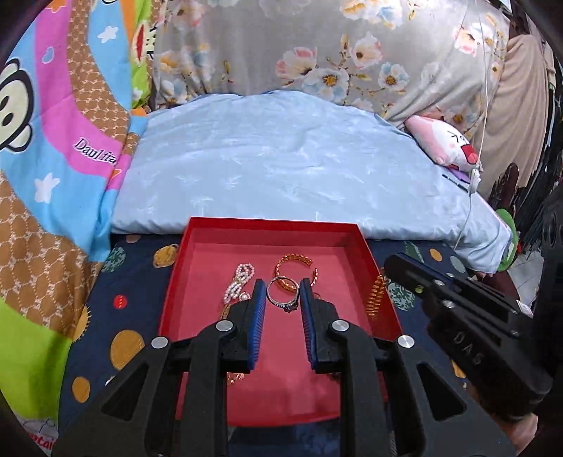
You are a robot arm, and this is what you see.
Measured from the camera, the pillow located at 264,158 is 44.5 cm away.
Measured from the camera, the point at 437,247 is 37.8 cm away.
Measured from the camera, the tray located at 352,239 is 31.0 cm away.
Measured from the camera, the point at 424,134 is 78.7 cm away.
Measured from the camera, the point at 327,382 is 18.2 cm away.
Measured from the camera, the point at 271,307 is 24.6 cm away.
